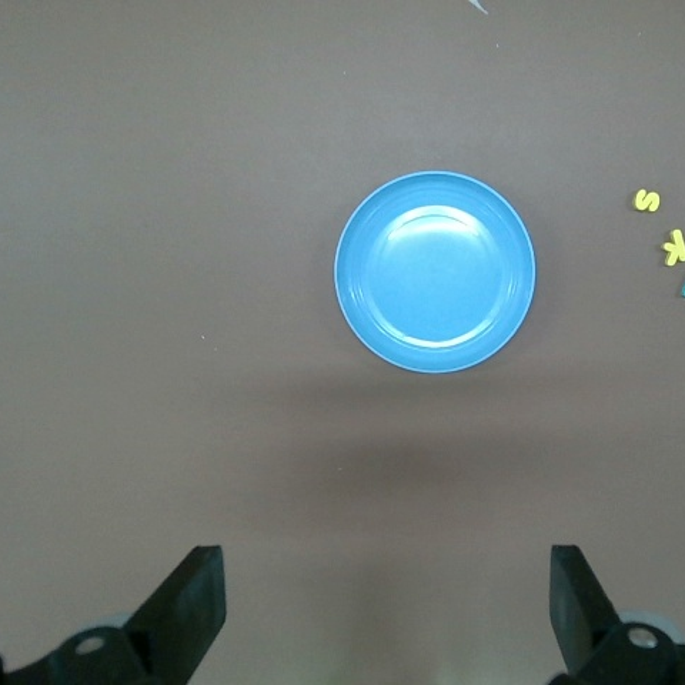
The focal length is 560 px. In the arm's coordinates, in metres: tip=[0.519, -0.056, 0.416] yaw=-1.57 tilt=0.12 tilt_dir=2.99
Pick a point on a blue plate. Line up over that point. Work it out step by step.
Blue plate: pixel (434, 267)
Spot straight below the gripper: (421, 326)
Offset right in the image ≈ 0.015 m
Offset up in the image ≈ 0.059 m
Image right, in the arm's axes = (cos(yaw), sin(yaw)) = (cos(-1.57), sin(-1.57)) = (0.001, -1.000)
Image up, in the arm's axes = (-sin(yaw), cos(yaw)) = (1.000, 0.001)
Move = offset right · image right + offset up · image up = 0.015 · (0.001, -1.000) + 0.059 · (1.000, 0.001) = (0.059, -0.015) m
Goal = tip + move = (0.519, -0.056) + (0.059, -0.015) = (0.578, -0.071) m
Length of the move = √(0.059² + (-0.015)²) = 0.061 m
Lined up to begin with (within 0.02 m)? 0.061 ≥ 0.02, so no
